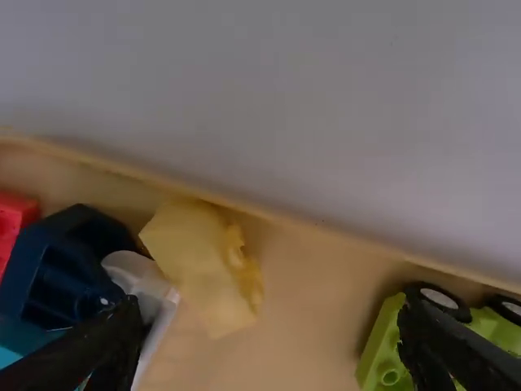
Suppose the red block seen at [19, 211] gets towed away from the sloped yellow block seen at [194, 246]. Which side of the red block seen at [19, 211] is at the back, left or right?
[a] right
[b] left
[a]
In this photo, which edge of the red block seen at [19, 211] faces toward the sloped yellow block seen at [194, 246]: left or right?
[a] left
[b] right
[b]
